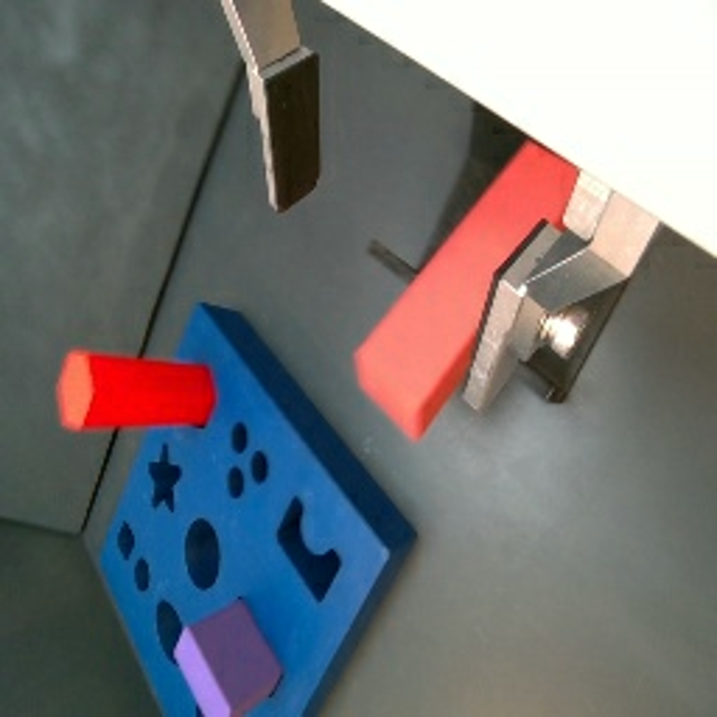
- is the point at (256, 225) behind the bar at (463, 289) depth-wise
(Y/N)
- Y
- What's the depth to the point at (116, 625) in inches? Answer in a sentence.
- It's 19.0 in away.
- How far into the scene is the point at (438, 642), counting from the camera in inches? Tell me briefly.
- About 12.0 in.
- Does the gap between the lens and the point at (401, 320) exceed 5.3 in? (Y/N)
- Y
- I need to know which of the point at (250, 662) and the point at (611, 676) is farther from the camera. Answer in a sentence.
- That would be the point at (250, 662).
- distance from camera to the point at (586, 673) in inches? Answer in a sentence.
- I'd say 10.2 in.
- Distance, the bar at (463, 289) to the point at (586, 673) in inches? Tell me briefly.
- Around 7.5 in.
